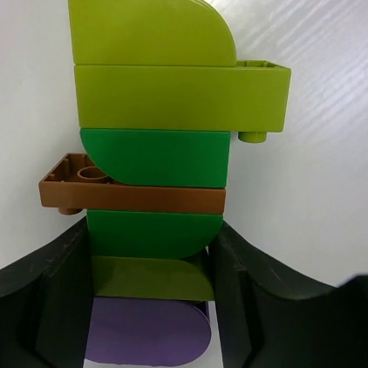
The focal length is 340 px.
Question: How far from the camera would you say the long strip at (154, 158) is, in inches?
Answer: I'd say 4.3 in.

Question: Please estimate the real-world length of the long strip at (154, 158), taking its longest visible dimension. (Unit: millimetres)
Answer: About 45 mm.

